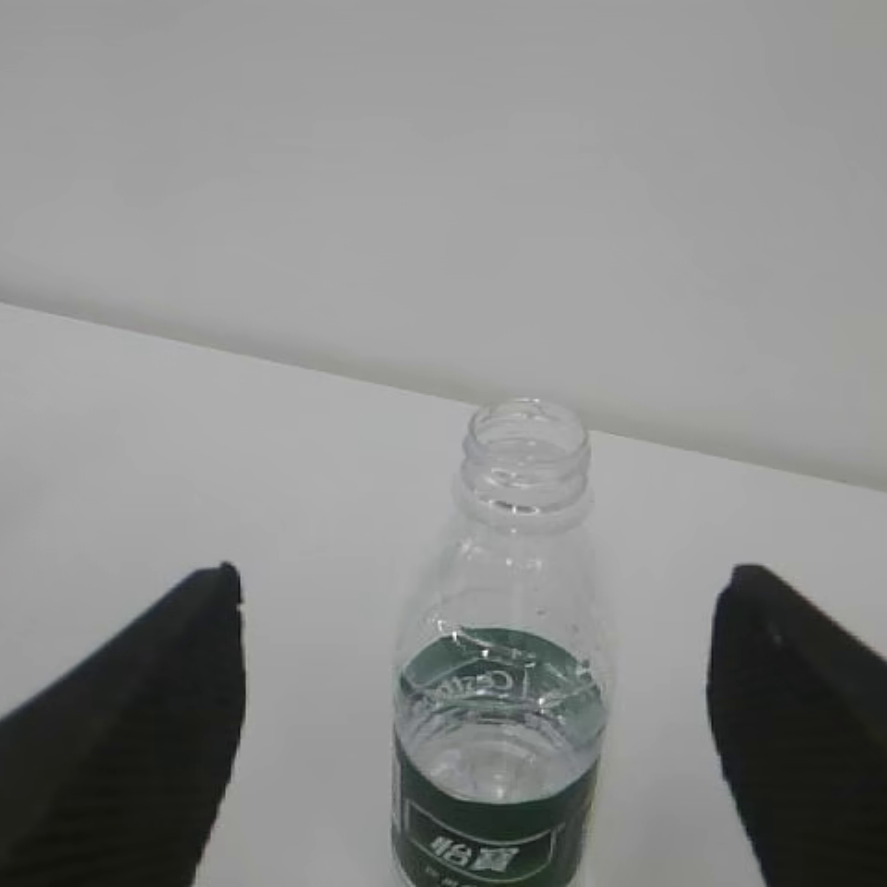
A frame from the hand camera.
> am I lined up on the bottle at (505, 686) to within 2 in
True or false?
false
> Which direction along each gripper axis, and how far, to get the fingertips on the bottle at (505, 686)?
right: 0.4 in, then down: 3.4 in, then forward: 3.2 in
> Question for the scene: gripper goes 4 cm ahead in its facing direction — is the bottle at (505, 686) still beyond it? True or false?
true
